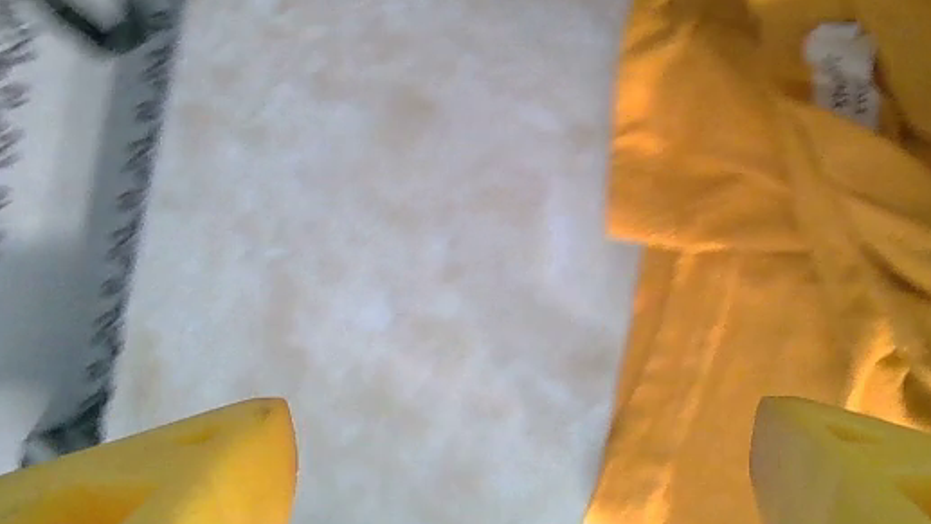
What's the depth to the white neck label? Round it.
20 centimeters
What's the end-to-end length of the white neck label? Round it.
3 centimeters
